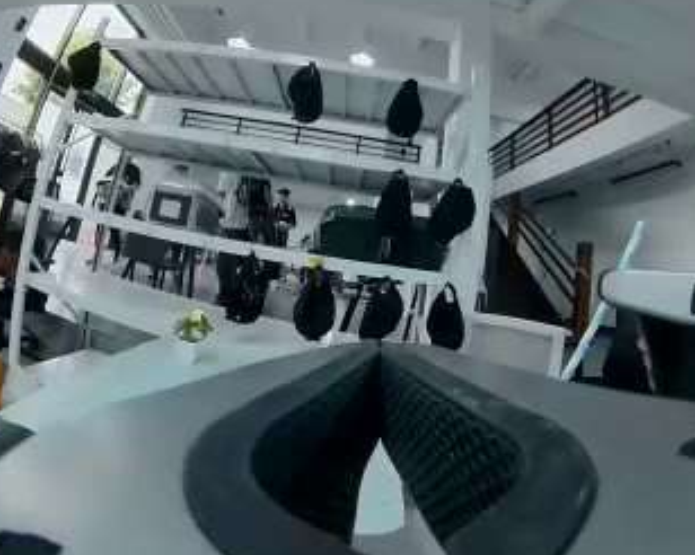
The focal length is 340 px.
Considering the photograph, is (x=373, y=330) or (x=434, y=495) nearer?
(x=434, y=495)

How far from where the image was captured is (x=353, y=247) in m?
1.454

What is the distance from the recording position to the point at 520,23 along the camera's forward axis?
172.4cm

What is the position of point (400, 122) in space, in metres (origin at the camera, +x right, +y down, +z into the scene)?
(0.214, -0.615, 1.257)

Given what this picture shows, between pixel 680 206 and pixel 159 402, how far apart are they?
4977 mm

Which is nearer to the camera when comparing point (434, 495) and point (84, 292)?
point (434, 495)

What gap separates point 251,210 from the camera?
9.588 feet

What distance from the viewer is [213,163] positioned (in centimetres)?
183.8

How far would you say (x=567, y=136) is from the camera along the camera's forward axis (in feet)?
13.422

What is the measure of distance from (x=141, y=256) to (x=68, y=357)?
3.813 ft

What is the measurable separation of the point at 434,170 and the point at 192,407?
1358 millimetres

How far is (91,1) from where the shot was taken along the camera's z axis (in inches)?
68.84

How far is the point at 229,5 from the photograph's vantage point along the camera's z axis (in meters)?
1.773

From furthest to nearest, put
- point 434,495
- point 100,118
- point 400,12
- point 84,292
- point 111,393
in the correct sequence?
point 400,12 → point 84,292 → point 100,118 → point 111,393 → point 434,495

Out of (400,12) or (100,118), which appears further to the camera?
(400,12)

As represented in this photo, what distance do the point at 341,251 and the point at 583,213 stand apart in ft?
16.312

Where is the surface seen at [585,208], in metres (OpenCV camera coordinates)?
(3.738, -0.901, 4.598)

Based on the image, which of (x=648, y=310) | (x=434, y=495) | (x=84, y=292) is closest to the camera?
(x=434, y=495)

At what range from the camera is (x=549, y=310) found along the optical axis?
4.443 meters

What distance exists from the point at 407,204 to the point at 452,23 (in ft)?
4.952

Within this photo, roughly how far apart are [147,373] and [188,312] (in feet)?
2.680

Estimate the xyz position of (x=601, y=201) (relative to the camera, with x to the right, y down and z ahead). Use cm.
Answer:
(381.7, -94.1, 429.4)

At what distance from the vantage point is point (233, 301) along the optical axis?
4.165ft
